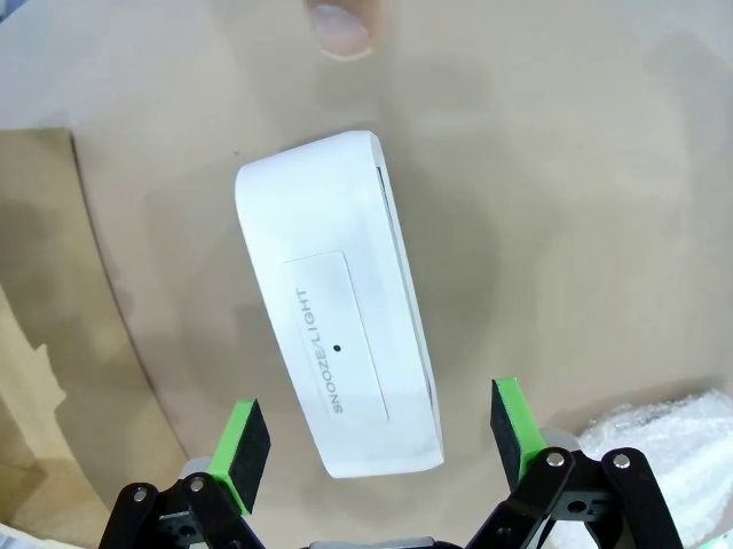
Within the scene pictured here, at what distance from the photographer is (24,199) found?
147 mm

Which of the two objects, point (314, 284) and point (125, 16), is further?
point (125, 16)

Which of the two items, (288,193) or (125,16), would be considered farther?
(125,16)

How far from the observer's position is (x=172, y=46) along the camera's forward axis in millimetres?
175

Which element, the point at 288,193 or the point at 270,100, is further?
the point at 270,100

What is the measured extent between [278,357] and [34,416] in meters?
0.237

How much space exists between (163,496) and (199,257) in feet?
0.450

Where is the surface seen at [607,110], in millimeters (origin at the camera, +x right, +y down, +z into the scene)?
(120, -87, 176)

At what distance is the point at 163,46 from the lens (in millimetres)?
175

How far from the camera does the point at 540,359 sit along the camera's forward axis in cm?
21.5

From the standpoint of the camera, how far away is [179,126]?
0.616ft

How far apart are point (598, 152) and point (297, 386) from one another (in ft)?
0.587

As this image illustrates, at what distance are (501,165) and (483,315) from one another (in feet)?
0.250

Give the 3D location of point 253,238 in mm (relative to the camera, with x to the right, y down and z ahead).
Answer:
(-38, -14, 130)

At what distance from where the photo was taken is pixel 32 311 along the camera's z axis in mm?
144

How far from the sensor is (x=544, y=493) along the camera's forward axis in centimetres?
8.2

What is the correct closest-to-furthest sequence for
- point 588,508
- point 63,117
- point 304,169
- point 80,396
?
point 588,508, point 304,169, point 80,396, point 63,117

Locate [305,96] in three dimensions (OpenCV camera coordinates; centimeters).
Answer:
(-3.1, -8.8, 18.3)

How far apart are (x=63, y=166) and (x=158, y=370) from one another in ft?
0.437

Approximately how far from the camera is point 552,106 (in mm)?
178

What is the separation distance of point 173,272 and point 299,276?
0.115m

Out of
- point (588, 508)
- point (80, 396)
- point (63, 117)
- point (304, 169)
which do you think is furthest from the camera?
point (63, 117)

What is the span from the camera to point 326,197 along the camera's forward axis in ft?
0.408
